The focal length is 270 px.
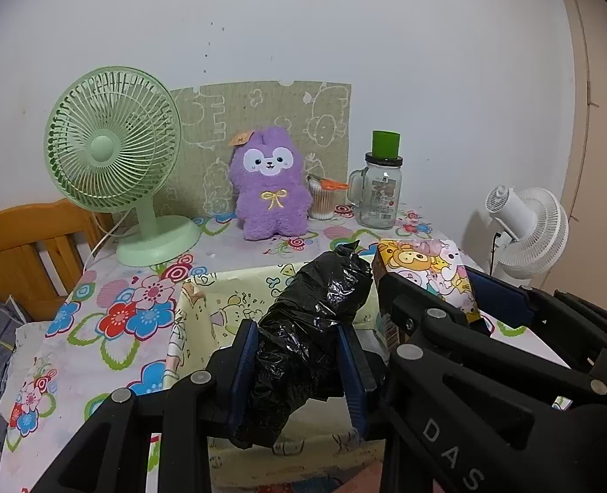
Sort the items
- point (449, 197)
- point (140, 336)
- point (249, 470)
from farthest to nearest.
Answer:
point (449, 197) > point (140, 336) > point (249, 470)

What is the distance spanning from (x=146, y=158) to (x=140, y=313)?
0.208m

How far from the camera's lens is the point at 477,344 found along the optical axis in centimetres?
6.1

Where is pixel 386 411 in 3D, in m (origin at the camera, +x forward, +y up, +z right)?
(0.060, -0.044, 0.023)

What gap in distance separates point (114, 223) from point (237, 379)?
619 millimetres

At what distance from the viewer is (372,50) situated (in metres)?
0.465

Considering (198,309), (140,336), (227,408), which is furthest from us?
(140,336)

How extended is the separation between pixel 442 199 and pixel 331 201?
37.5cm

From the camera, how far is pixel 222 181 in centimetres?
54.9

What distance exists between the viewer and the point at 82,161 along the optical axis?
254mm

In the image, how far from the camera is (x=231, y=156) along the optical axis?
52.8cm

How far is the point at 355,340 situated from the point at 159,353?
9.71 inches

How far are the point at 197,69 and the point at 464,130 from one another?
0.675 metres

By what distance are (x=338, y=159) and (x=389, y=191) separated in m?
0.160

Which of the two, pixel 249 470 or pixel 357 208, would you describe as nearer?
pixel 249 470

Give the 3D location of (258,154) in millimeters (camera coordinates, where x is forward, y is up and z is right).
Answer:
(465, 168, -81)

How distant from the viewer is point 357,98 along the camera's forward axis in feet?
1.704

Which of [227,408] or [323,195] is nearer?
[227,408]

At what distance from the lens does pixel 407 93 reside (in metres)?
0.529

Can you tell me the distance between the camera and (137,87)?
253mm

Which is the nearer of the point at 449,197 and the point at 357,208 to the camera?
the point at 357,208

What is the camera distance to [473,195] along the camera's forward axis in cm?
70.9

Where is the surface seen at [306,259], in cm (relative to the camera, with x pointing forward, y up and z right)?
(42.2, -2.0, 0.5)
